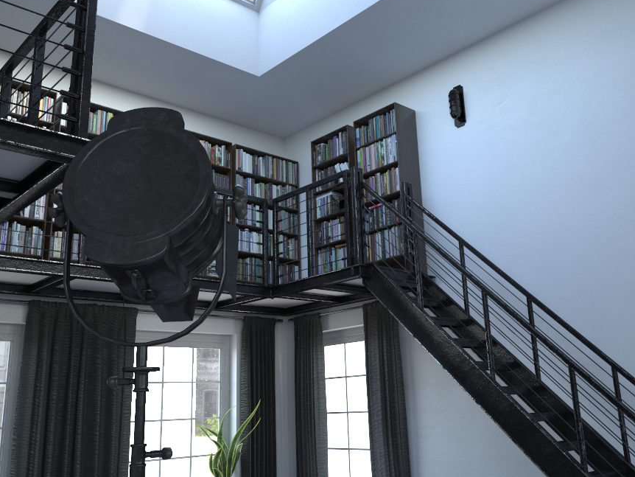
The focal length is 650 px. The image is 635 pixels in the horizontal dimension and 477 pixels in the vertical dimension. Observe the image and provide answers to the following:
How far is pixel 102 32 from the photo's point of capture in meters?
5.46

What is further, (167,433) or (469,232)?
(167,433)

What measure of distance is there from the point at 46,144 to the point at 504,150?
385 cm

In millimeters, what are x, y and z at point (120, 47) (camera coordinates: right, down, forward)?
(-1712, -1660, 5701)

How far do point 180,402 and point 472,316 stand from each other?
2909 mm

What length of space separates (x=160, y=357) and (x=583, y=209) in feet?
13.1

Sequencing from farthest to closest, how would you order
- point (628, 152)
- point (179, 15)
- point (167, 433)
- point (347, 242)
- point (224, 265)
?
point (167, 433), point (179, 15), point (347, 242), point (628, 152), point (224, 265)

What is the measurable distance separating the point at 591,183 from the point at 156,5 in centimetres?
387

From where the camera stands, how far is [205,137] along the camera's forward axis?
21.9 ft

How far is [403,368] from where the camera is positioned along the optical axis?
5.86m

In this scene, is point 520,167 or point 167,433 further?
point 167,433

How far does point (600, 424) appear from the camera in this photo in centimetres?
446

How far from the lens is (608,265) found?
4.57 metres

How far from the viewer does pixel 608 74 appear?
476 centimetres

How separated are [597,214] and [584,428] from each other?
1508 mm

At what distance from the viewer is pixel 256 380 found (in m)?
6.65

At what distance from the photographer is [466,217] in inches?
219

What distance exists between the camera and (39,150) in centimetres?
251

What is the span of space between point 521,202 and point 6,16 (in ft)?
14.3

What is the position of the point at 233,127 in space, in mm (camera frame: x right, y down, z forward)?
(-936, -1238, 7266)

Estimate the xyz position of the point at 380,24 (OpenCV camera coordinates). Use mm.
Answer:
(530, -1798, 5436)

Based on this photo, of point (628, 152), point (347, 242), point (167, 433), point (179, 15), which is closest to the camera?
point (628, 152)
